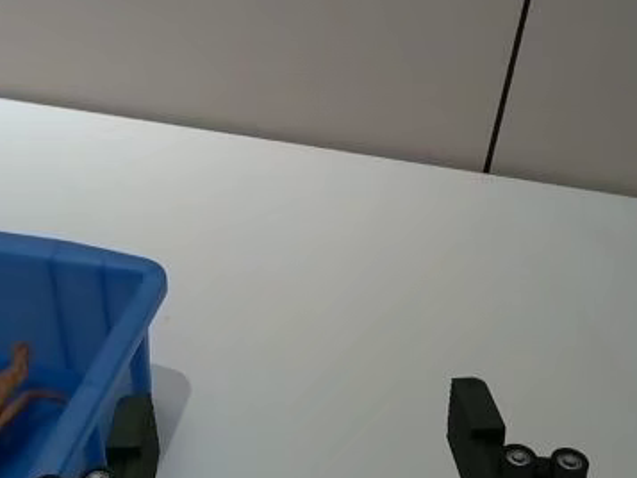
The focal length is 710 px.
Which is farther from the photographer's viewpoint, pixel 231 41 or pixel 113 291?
pixel 231 41

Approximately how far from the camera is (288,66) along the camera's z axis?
0.51m

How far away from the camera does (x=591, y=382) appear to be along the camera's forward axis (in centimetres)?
36.2

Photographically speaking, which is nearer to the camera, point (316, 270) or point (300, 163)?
point (316, 270)

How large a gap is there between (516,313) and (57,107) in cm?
38.1

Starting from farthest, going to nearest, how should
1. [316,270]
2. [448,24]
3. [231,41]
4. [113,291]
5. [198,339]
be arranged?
[231,41], [448,24], [316,270], [198,339], [113,291]

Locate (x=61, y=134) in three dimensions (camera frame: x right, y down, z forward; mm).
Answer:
(-193, -78, 517)

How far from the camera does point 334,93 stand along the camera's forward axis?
51.8cm

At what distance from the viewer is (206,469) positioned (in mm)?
299

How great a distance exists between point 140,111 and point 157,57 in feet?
0.16

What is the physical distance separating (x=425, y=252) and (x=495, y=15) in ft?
0.54

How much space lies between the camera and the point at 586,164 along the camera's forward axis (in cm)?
51.4

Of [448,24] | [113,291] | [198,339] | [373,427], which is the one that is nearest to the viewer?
[113,291]

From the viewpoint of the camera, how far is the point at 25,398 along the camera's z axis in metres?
0.29

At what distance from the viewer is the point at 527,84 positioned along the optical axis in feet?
1.60

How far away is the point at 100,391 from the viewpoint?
0.24 m

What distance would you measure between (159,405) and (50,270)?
8.1 cm

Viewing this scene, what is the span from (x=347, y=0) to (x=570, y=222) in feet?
0.70

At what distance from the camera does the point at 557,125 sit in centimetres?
50.0

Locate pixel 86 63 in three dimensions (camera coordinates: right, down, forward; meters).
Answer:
(-0.181, -0.137, 0.538)

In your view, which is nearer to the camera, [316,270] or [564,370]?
[564,370]

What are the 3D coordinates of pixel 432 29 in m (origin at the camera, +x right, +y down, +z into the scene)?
(0.077, -0.142, 0.478)

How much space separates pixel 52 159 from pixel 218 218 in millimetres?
137
